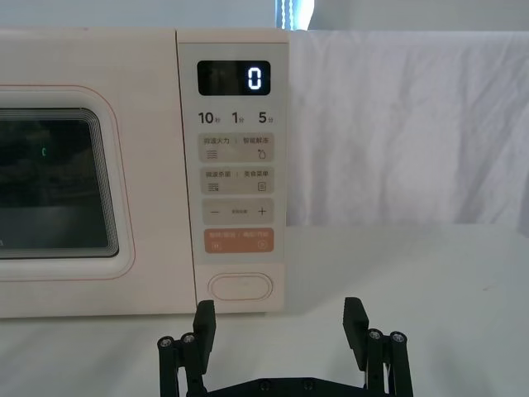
the button length estimate = 5.7 centimeters
distance camera to the button = 29.2 centimeters
the orange key max extent = 5.9 centimeters
the orange key depth estimate = 27.8 centimeters
